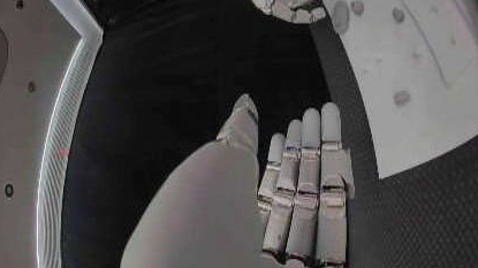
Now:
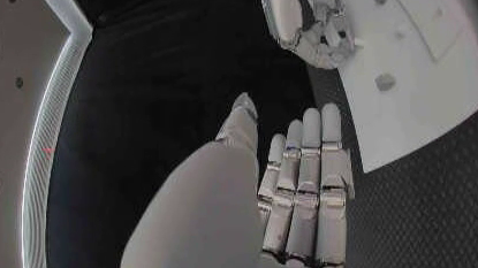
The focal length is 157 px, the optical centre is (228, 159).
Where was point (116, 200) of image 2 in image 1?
[132, 202]
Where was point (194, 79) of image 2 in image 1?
[208, 82]
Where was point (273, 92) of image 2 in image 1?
[287, 94]
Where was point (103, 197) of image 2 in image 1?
[118, 199]
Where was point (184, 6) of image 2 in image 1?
[195, 7]
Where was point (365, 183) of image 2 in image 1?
[380, 188]
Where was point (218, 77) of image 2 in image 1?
[232, 79]
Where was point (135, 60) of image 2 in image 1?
[147, 62]
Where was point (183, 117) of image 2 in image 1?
[198, 120]
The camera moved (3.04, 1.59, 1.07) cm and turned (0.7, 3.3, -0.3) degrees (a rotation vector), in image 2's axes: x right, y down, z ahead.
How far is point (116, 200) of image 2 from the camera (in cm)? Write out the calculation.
Same point in image 1: (132, 202)
Lens distortion: too large to triangulate
Depth by eye ~ 65.9 cm
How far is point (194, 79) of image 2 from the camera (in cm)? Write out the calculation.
Same point in image 1: (208, 82)
Lens distortion: too large to triangulate
Depth by eye ~ 77.8 cm
